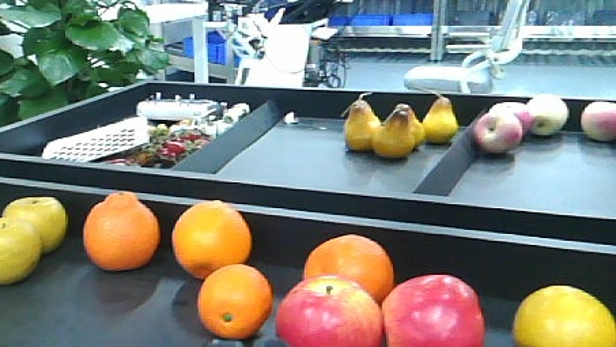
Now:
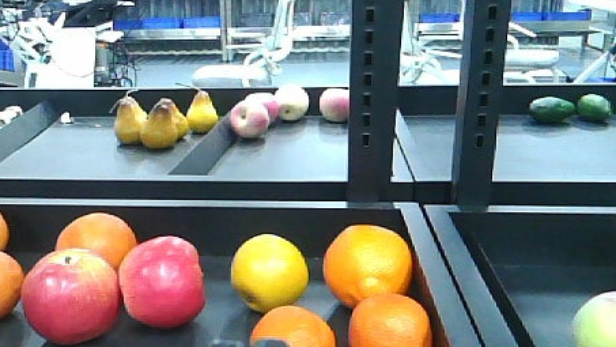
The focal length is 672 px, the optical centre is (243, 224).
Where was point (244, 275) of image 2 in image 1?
[534, 334]
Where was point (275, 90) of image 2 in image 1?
[528, 100]
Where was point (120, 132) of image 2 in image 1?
[350, 138]
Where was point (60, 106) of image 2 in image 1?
[285, 106]
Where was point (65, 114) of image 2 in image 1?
[290, 114]
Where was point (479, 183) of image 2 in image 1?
out of view
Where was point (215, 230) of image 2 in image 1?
[480, 266]
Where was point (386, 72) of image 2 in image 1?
out of view
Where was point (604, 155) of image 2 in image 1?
out of view
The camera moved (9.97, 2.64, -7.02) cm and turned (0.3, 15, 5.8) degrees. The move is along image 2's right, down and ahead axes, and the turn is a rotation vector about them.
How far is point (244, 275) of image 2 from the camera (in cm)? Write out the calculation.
In image 1: (534, 334)
Lens distortion: small
With the camera's turn undone = (534, 334) rotated by (-0.3, -15, -5.8) degrees = (352, 310)
Parallax in x = 352 - 244 = 108 px
Pixels from centre = 352 - 243 = 109 px
Depth = (focal length * move right - pixels from centre * move ahead) / parallax = (672 * 9.97 - 109 * (-7.02)) / 108 = (6699.84 - (-765.18)) / 108 = 7465.02 / 108 = 69.1 cm
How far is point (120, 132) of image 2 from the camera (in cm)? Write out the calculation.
In image 1: (350, 138)
Lens distortion: small
With the camera's turn undone = (350, 138) rotated by (-0.3, -15, -5.8) degrees = (164, 141)
Parallax in x = 164 - 120 = 44 px
Pixels from centre = 164 - 243 = -79 px
Depth = (focal length * move right - pixels from centre * move ahead) / parallax = (672 * 9.97 - (-79) * (-7.02)) / 44 = (6699.84 - 554.58) / 44 = 6145.26 / 44 = 139.7 cm
